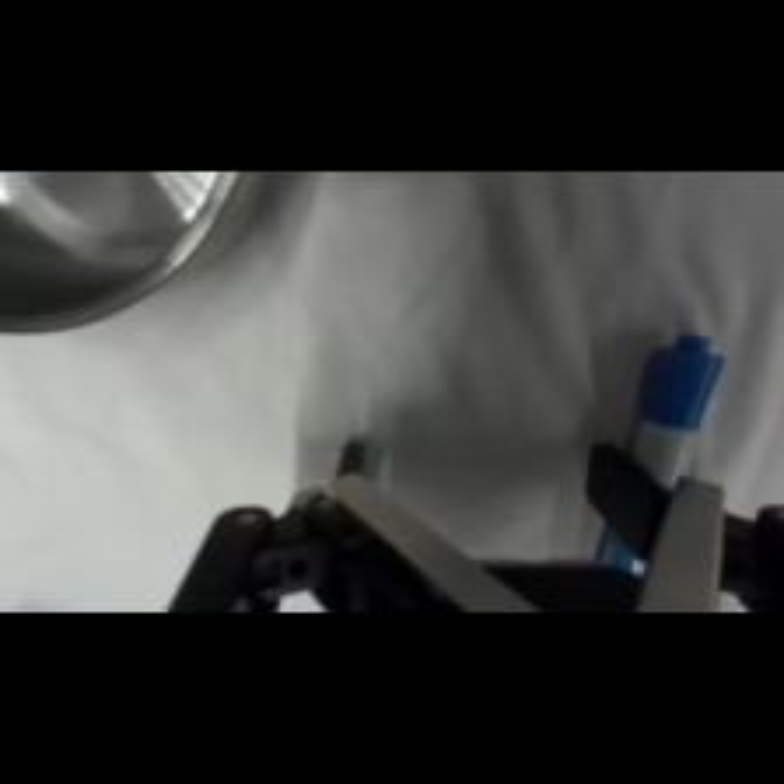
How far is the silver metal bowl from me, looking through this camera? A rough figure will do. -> Approx. 14 cm.
